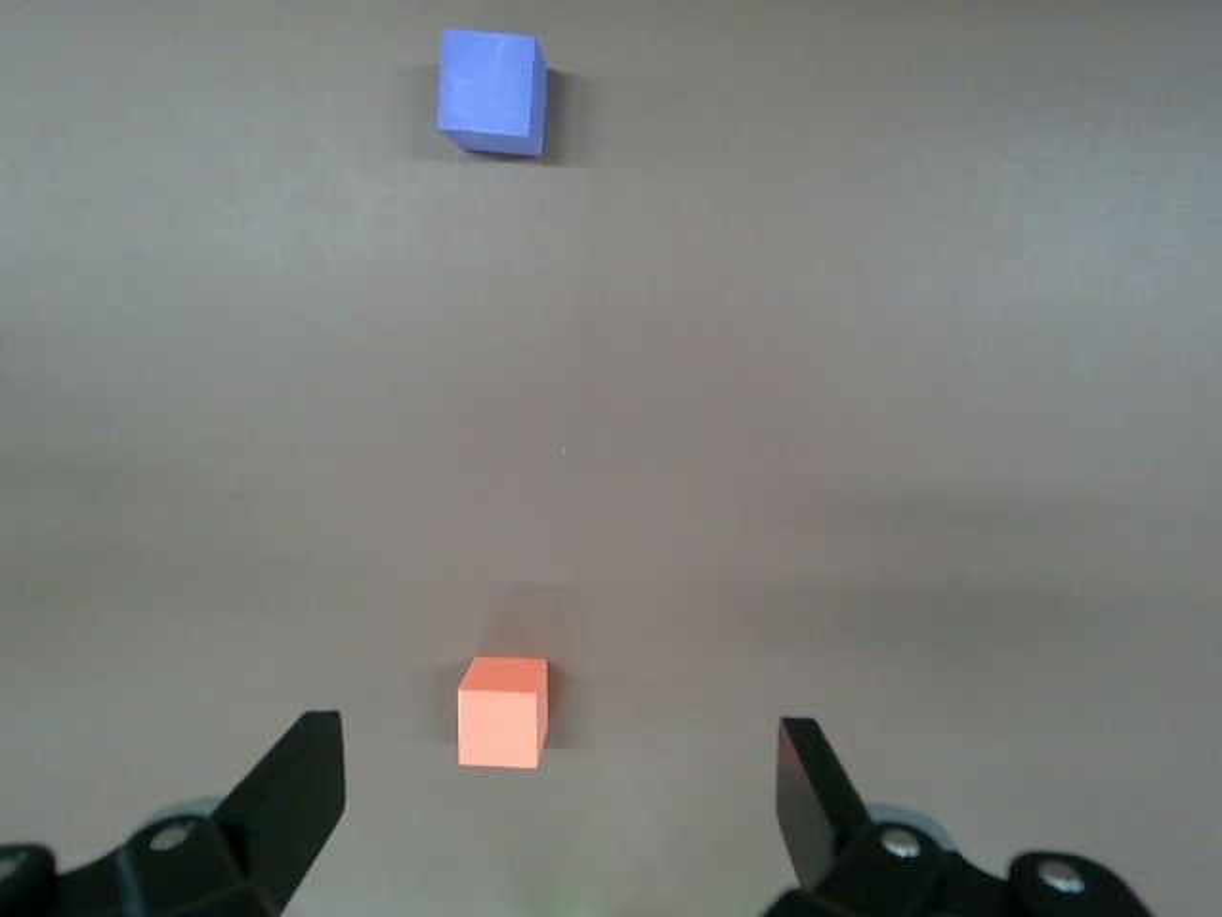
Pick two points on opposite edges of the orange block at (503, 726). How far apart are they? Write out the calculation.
Actual size ~ 8.3 cm
Opposite edges: (503, 656), (503, 767)
Size in pixels = 767 - 656 = 111 px
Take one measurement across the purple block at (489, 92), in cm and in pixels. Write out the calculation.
Actual size ~ 7.4 cm
Opposite edges: (437, 89), (547, 97)
Size in pixels = sqrt((547 - 437)**2 + (97 - 89)**2) = 110 px
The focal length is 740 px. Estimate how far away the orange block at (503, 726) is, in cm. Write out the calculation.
Distance from the camera = focal length * actual size / size in pixels = 740 * 8.3 / 111 = 55.3 cm
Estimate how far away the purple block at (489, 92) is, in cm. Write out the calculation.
Distance from the camera = focal length * actual size / size in pixels = 740 * 7.4 / 110 = 49.8 cm
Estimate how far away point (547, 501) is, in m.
0.575
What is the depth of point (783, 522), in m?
0.573
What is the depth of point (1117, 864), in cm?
62.2
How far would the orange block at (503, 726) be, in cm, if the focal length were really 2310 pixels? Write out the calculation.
Distance from the camera = focal length * actual size / size in pixels = 2310 * 8.3 / 111 = 172.7 cm
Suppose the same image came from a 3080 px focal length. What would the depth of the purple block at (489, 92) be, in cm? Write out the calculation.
Distance from the camera = focal length * actual size / size in pixels = 3080 * 7.4 / 110 = 207.2 cm
